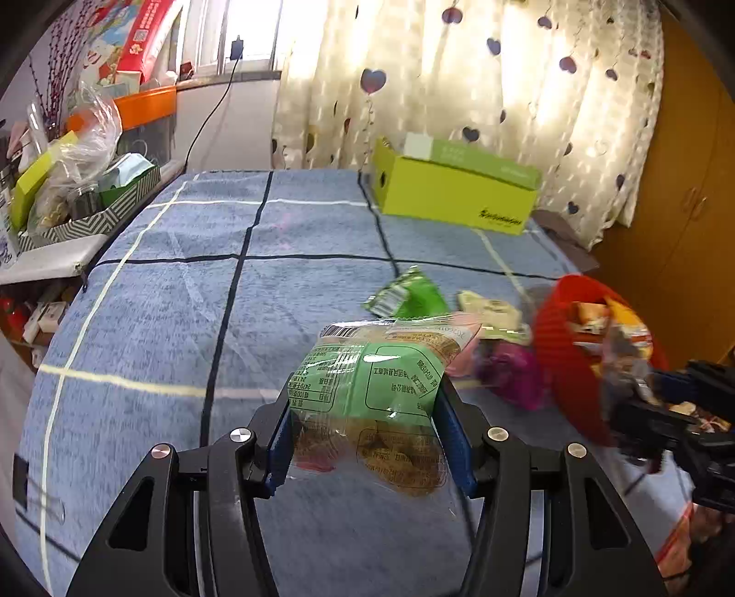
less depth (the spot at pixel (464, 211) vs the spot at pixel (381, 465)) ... spot at pixel (381, 465)
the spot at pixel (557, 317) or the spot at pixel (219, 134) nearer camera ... spot at pixel (557, 317)
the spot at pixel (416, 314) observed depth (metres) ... 0.231
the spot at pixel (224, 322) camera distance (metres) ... 0.217
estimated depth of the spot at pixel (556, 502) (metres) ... 0.049
